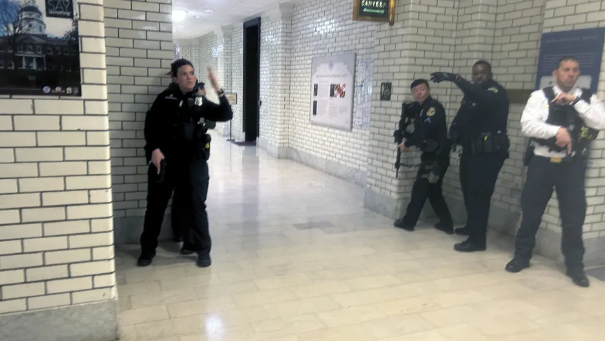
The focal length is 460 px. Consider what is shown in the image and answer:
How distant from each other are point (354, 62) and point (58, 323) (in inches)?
248

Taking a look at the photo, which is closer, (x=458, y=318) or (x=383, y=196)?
(x=458, y=318)

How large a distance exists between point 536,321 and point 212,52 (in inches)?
540

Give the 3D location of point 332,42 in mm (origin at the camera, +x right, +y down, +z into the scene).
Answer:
(545, -2344, 8568)

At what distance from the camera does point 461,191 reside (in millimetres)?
5329

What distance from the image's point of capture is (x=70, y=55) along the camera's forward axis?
2.42 m

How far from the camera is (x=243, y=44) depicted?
12.4 m

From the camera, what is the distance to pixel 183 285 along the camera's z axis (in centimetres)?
360

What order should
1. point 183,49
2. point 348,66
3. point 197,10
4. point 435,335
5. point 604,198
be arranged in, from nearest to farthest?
point 435,335
point 604,198
point 348,66
point 197,10
point 183,49

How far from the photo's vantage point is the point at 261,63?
1126 cm

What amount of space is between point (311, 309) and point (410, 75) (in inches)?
123

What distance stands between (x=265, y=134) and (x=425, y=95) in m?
6.58

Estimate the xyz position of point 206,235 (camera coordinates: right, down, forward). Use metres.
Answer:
(-0.84, 0.57, 4.06)

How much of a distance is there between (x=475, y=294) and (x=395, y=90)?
8.71ft

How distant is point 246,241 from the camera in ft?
15.5

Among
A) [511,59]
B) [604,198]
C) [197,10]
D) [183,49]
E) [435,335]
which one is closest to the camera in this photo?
[435,335]

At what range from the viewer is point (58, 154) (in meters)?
2.45

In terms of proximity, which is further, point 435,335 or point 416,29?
point 416,29

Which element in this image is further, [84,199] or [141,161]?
[141,161]

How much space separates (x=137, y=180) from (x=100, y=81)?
6.88 ft

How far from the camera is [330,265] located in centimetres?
416

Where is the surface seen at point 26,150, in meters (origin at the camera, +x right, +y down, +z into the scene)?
(-1.43, -0.10, 2.39)

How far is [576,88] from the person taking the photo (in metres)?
3.96
